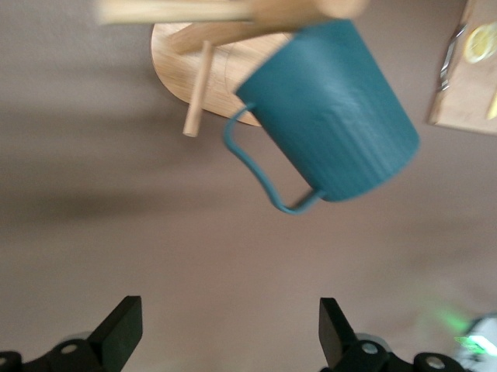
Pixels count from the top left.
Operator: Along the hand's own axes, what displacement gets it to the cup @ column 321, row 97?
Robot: Right 0.048 m, up 0.111 m, forward 0.005 m
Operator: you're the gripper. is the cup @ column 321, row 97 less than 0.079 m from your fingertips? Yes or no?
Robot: No
